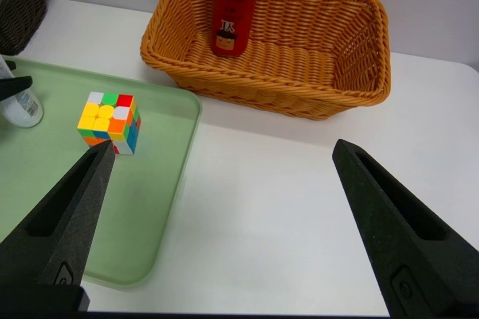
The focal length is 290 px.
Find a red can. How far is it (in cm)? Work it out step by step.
Pixel: (225, 20)
Endpoints: (212, 25), (250, 28)
Apparent size = √((250 - 212)² + (28 - 25)²) = 38 px
Physical size ≈ 5.3 cm
Distance = focal length × physical size / apparent size = 290 × 5.3 / 38 = 40.4 cm
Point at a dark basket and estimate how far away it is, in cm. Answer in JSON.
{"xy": [7, 19], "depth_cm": 40.8}
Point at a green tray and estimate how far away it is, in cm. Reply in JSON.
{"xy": [13, 161], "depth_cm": 37.4}
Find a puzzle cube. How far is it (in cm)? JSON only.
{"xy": [109, 121], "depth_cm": 33.4}
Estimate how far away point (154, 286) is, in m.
0.307
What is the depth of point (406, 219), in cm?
8.4
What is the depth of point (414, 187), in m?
0.359
